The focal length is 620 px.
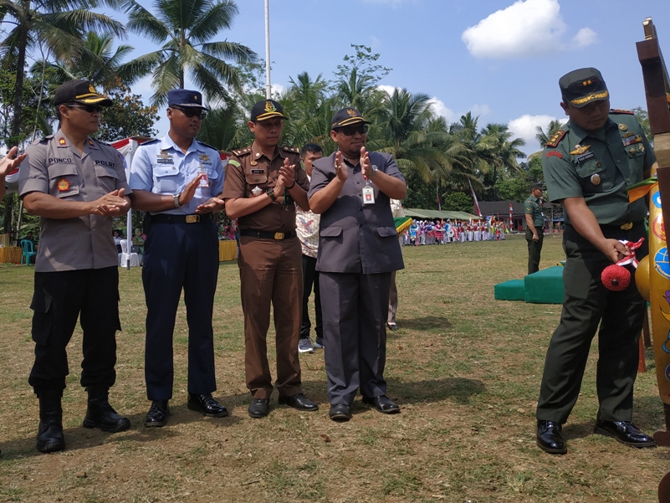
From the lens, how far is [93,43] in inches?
1176

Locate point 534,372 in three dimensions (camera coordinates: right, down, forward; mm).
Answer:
(1702, 1033, 5445)

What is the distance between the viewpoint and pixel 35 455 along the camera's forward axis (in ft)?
11.8

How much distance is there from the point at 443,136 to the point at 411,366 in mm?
46856

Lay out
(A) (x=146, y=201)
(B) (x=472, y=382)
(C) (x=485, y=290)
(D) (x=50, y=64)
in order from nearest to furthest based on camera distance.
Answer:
1. (A) (x=146, y=201)
2. (B) (x=472, y=382)
3. (C) (x=485, y=290)
4. (D) (x=50, y=64)

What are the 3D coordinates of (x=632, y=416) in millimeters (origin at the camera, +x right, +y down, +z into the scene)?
(1919, 1064, 4139)

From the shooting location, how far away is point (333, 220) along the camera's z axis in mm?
4523

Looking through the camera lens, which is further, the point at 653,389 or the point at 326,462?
the point at 653,389

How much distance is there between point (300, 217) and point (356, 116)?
96.5 inches

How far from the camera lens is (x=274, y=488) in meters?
3.14

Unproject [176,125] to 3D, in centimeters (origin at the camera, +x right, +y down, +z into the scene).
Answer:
(-113, -90, 439)

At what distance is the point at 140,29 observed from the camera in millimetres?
27058

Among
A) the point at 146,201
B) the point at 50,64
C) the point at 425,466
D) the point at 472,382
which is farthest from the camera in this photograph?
the point at 50,64

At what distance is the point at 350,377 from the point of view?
4471 millimetres

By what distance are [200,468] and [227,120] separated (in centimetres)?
2567

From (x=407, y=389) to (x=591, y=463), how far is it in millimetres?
1751

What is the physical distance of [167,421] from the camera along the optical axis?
4267 mm

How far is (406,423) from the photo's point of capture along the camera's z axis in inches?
164

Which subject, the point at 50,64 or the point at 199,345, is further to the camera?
the point at 50,64

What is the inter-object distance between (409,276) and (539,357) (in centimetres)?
896

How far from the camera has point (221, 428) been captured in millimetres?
4095

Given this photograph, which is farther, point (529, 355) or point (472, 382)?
point (529, 355)

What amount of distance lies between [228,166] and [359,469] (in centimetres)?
235
